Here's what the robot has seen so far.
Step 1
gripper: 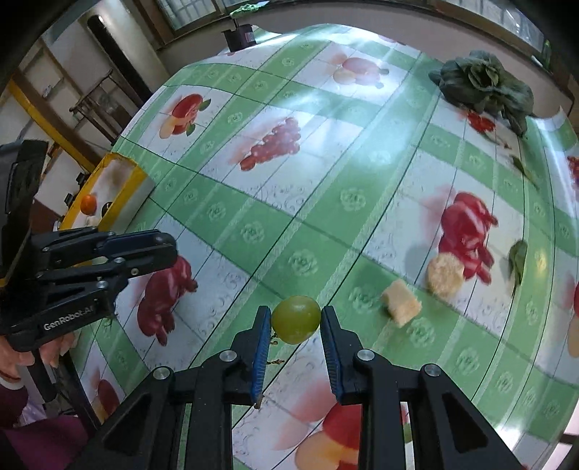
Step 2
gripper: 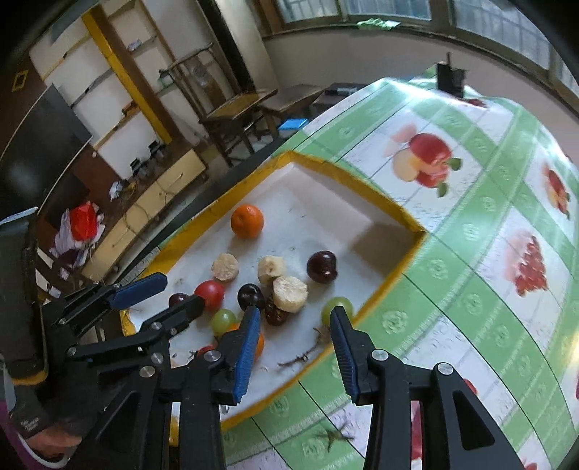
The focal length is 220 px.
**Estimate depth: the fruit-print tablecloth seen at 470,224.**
18.9 centimeters

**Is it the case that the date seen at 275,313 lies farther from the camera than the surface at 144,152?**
no

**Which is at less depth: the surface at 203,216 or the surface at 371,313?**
the surface at 371,313

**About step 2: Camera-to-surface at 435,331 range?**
15.9 centimeters

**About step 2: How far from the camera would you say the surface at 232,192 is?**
24.2 centimeters

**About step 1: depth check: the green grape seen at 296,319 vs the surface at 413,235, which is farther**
the surface at 413,235

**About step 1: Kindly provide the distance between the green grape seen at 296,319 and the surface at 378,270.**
7.8 centimeters

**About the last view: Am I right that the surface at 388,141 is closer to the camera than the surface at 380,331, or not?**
no

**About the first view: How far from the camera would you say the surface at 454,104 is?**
19.9 centimeters

